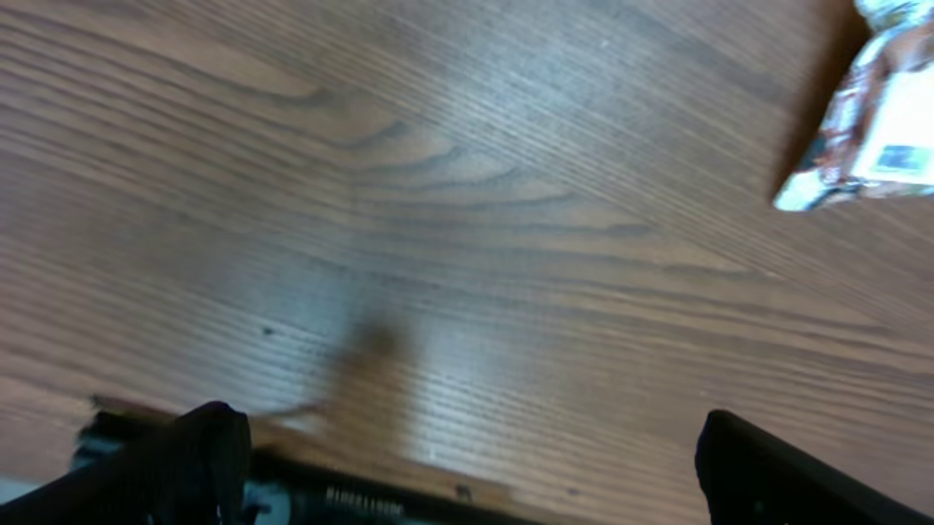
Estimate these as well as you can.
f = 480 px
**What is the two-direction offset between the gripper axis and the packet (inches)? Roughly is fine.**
right 8in; up 1in

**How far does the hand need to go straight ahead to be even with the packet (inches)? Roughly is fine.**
approx. 6in

